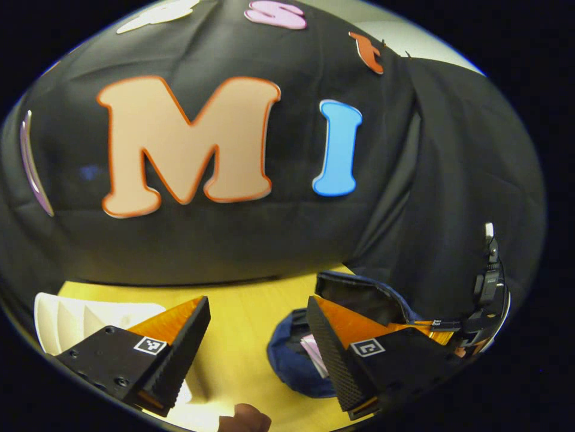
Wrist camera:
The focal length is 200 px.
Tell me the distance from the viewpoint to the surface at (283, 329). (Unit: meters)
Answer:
about 0.387 meters
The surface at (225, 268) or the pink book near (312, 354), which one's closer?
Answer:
the pink book near (312, 354)
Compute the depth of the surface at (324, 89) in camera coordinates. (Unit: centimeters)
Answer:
about 36.4 centimeters
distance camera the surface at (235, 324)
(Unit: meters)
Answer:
about 0.435 meters
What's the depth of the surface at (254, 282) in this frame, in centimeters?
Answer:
about 61.4 centimeters
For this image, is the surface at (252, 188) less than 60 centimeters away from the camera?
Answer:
yep
